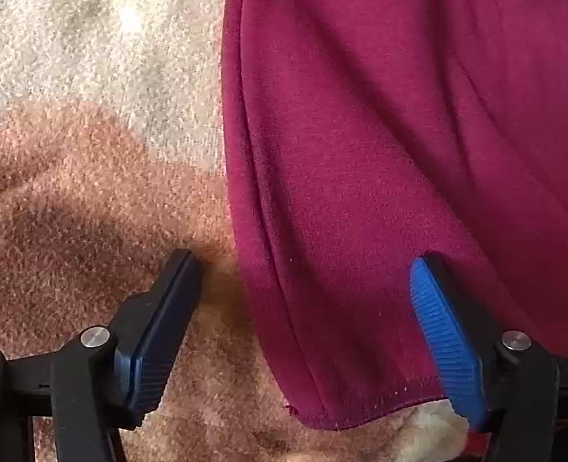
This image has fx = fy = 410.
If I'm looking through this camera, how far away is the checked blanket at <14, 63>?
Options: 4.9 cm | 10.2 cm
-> 10.2 cm
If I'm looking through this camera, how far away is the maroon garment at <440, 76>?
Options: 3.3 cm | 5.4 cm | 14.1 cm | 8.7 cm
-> 14.1 cm
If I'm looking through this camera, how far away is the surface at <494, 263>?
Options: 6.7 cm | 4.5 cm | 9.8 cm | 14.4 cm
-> 14.4 cm
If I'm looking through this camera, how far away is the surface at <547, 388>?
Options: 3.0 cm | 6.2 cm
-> 6.2 cm
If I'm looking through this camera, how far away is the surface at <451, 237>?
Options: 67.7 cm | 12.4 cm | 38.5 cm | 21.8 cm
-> 12.4 cm
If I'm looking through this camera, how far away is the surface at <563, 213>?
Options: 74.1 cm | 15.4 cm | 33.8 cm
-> 15.4 cm
